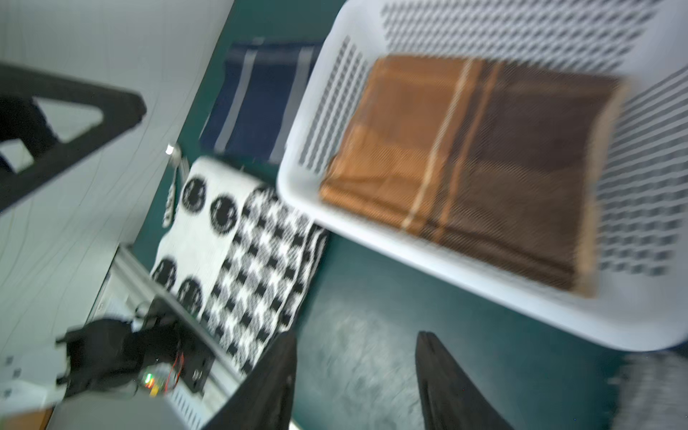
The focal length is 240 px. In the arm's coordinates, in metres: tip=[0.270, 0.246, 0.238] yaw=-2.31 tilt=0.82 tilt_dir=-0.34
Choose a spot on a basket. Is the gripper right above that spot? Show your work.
Basket: at (627, 38)
Going straight down, the gripper lands at: (421, 307)
Error right in the image ≈ 0.212 m
Error up in the image ≈ 0.235 m
Image right, in the arm's axes = (cos(yaw), sin(yaw)) = (cos(-2.31), sin(-2.31)) = (-0.674, -0.739)
Image up, in the arm's axes = (-sin(yaw), cos(yaw)) = (0.739, -0.674)
Move = error right × image right + error up × image up = 0.212 × (-0.674, -0.739) + 0.235 × (0.739, -0.674) = (0.031, -0.315) m
Goal = tip + move = (0.270, 0.246) + (0.031, -0.315) = (0.301, -0.069) m
Length of the move = √(0.031² + (-0.315)²) = 0.317 m
Lined up (within 0.02 m)? 0.317 ≥ 0.02, so no
